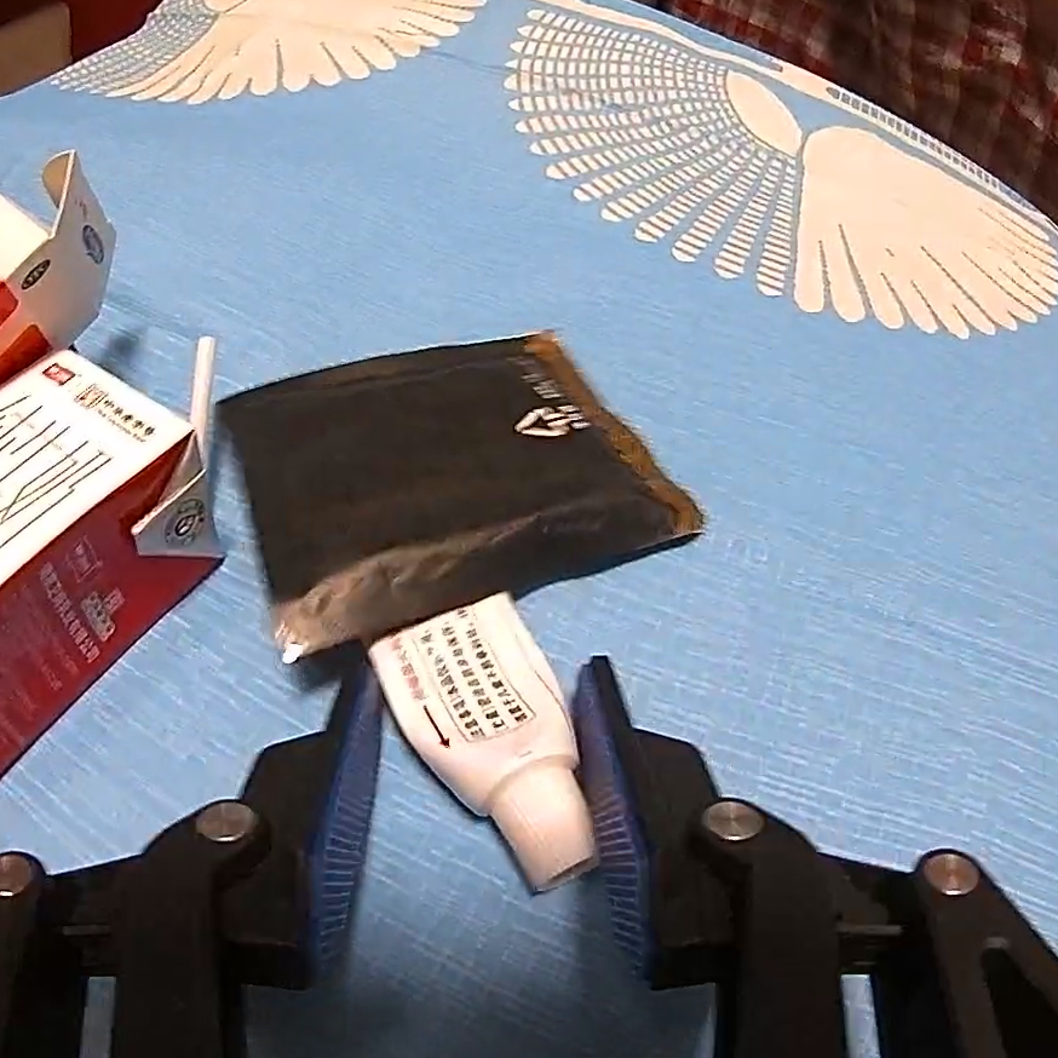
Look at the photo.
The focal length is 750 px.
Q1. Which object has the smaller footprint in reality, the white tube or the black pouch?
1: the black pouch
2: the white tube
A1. 2

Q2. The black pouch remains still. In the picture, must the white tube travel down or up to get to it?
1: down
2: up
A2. 2

